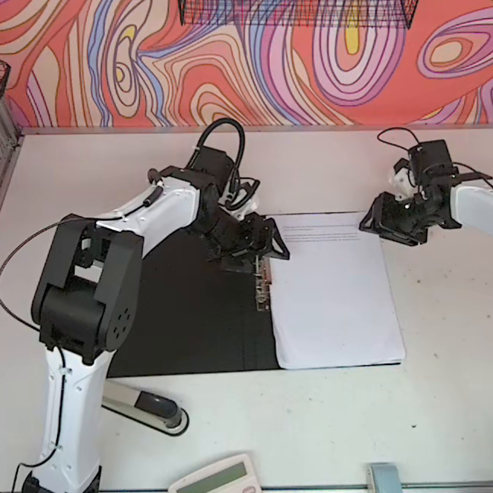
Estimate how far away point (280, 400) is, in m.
0.862
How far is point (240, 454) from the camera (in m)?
0.775
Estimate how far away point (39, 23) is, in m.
1.076
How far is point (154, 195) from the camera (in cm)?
67.9
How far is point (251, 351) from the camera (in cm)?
90.9
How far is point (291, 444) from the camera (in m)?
0.826
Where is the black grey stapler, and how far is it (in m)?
(159, 412), 0.794 m
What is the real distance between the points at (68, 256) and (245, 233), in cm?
35.7
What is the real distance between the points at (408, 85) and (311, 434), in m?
0.732
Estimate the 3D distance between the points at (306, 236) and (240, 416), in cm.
35.1
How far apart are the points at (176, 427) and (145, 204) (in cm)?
37.9
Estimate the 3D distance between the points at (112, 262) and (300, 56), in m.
0.720
